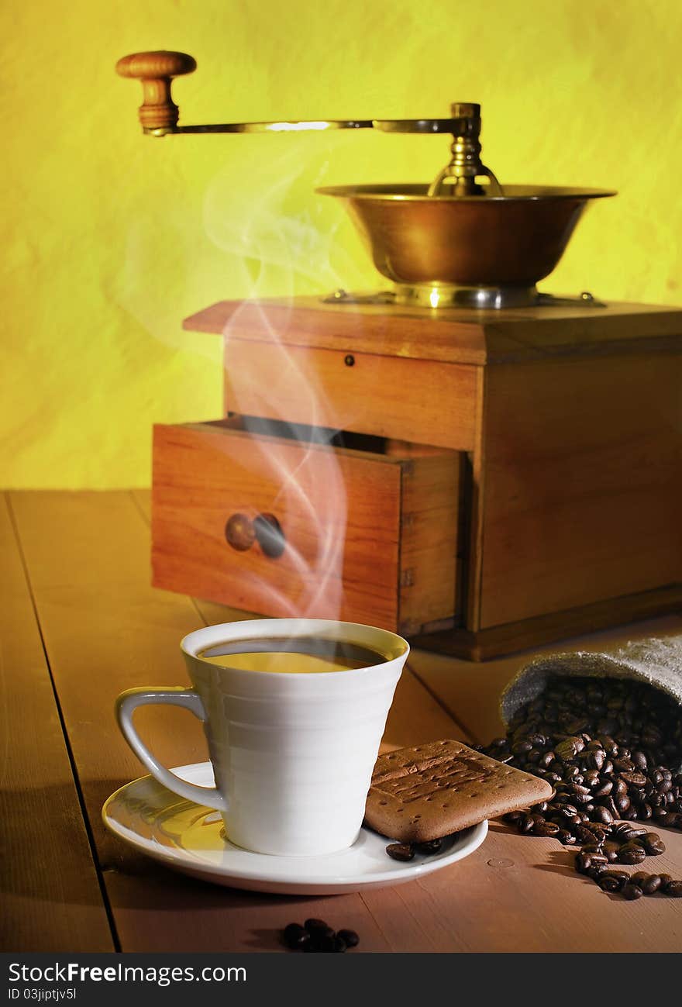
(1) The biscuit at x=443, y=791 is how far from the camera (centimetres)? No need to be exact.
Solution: 70 cm
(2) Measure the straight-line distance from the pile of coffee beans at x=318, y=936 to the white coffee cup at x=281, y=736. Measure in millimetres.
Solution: 67 mm
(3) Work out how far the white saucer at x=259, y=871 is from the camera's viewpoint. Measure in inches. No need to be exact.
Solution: 25 in
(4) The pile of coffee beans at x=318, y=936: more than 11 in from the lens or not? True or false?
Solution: True
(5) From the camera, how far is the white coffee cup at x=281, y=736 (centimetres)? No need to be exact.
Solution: 65 cm
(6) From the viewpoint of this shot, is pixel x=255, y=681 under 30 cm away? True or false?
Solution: False
